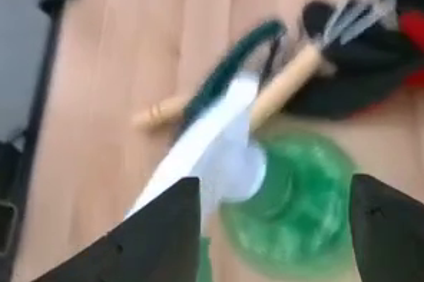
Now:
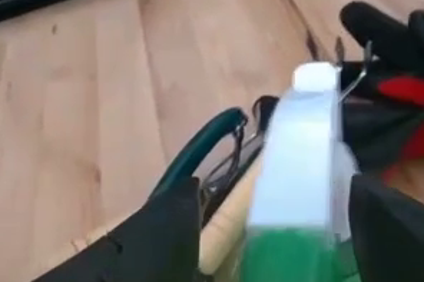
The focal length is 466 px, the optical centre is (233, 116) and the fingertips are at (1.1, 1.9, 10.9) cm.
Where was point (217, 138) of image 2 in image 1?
[253, 45]
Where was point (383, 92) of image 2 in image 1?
[402, 23]
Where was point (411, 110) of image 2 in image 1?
[413, 51]
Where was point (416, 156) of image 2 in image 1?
[417, 87]
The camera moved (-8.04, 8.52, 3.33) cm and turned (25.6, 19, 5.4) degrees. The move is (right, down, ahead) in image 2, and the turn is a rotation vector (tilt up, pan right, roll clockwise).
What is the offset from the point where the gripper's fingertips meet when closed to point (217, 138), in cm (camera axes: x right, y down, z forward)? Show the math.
In image 1: (253, 45)
Lens distortion: small
Without the rotation = (253, 45) rotated by (-25.6, -19, -5.4) degrees = (93, 268)
Parallax in y = 268 - 138 = 130 px
Pixels from centre = 268 - 116 = 152 px
Depth = (focal length · move down - pixels from centre · move ahead) / parallax = (466 · 8.52 - 152 · 3.33) / 130 = (3970.32 - 506.16) / 130 = 3464.16 / 130 = 26.6 cm
Right of the camera = (x - centre x) · depth / focal length = (217 - 233) · 26.6 / 466 = -0.9 cm
Down from the camera = (y - centre y) · depth / focal length = (138 - 116) · 26.6 / 466 = 1.3 cm
From the fingertips = (right, down, depth) - fingertips = (-0.9, 1.3, 26.6) - (1.1, 1.9, 10.9) = (-2.0, -0.6, 15.7) cm
Would the fingertips close on that exact spot? no
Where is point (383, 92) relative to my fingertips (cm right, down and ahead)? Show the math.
In image 1: (402, 23)
Lens distortion: small
Without the rotation = (402, 23) rotated by (-25.6, -19, -5.4) degrees = (240, 228)
Parallax in x = 240 - 383 = -143 px
Pixels from centre = 240 - 233 = 7 px
Depth = (focal length · move right - pixels from centre · move ahead) / parallax = (466 · (-8.04) - 7 · 3.33) / (-143) = (-3746.64 - 23.31) / (-143) = -3769.95 / (-143) = 26.4 cm
Right of the camera = (x - centre x) · depth / focal length = (383 - 233) · 26.4 / 466 = 8.5 cm
Down from the camera = (y - centre y) · depth / focal length = (92 - 116) · 26.4 / 466 = -1.4 cm
From the fingertips = (right, down, depth) - fingertips = (8.5, -1.4, 26.4) - (1.1, 1.9, 10.9) = (7.4, -3.3, 15.5) cm
Would the fingertips close on that exact spot? no
